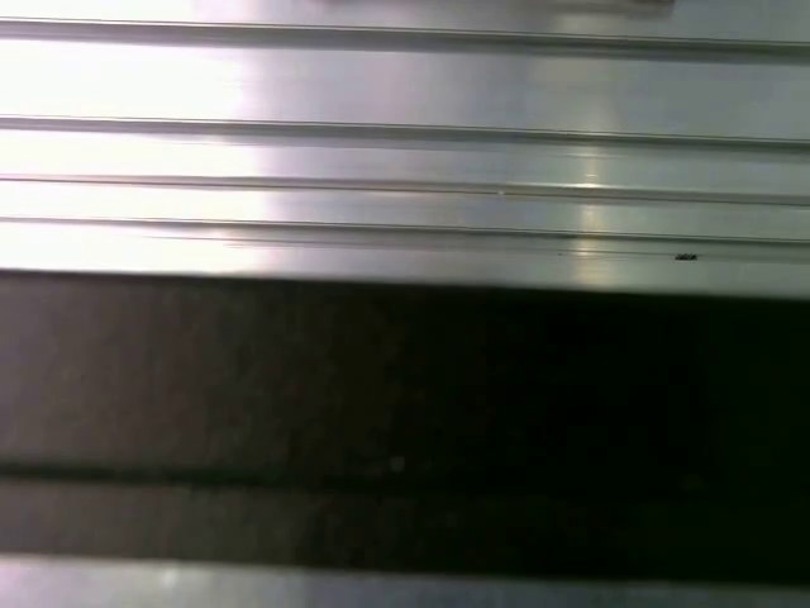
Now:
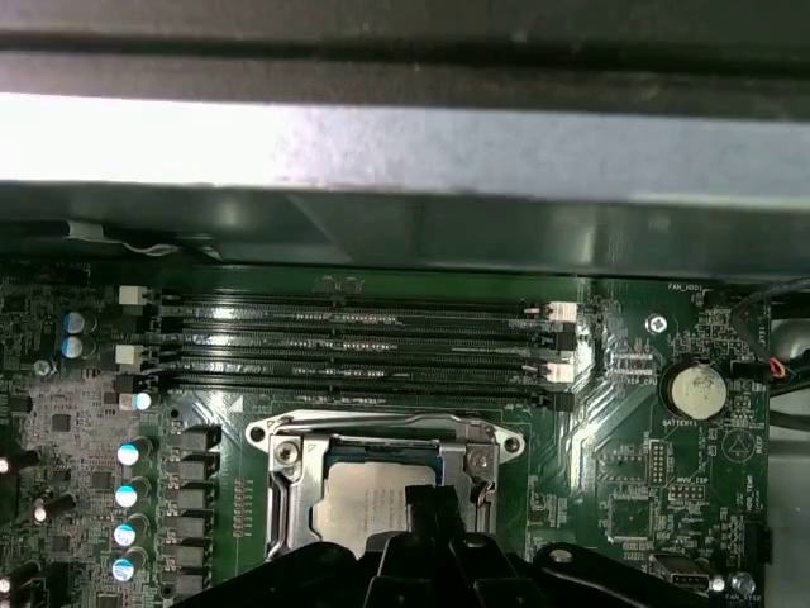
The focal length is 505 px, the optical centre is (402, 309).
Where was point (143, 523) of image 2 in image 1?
out of view
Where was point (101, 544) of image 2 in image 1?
out of view
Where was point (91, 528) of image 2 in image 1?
out of view
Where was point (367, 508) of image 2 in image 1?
out of view
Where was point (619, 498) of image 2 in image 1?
out of view
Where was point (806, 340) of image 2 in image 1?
out of view
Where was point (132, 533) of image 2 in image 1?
out of view
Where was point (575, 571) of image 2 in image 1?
on the gripper
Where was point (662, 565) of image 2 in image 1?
out of view
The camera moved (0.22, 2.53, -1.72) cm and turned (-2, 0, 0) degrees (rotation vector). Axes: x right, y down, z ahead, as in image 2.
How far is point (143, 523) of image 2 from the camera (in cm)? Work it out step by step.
Match in image 1: out of view, so can't triangulate
Depth ≈ 18.4 cm
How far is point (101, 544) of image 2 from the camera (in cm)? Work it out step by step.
Match in image 1: out of view, so can't triangulate
Depth ≈ 18.6 cm
